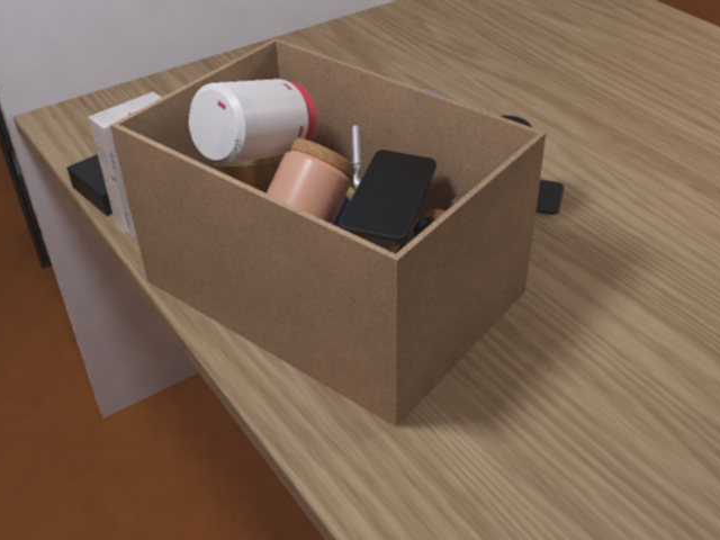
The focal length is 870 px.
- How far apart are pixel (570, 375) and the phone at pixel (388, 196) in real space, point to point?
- My estimate is 27.5 centimetres.
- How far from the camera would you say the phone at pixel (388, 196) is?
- Estimated at 92.6 centimetres.
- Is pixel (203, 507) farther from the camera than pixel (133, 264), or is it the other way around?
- It would be pixel (203, 507).
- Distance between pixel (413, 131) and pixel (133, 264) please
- Somewhere around 39.0 centimetres.
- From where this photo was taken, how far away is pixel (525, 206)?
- The camera is 93.0 centimetres from pixel (525, 206).
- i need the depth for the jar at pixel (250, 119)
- The depth is 91.4 centimetres.
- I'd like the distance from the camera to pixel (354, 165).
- 96.4 centimetres from the camera.
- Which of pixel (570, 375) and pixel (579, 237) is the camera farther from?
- Pixel (579, 237) lies farther out.
